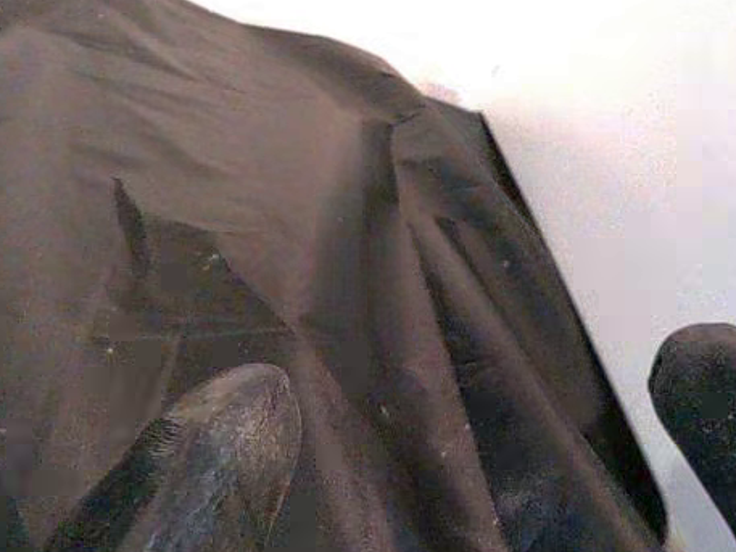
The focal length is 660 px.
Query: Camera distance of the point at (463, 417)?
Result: 20.4 cm
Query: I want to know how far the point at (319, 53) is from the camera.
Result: 49.1 cm
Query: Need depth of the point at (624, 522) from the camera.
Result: 17.6 cm
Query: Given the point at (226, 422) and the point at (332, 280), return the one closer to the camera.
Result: The point at (226, 422)
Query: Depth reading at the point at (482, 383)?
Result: 22.1 cm
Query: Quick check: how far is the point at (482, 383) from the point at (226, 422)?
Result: 15.6 cm
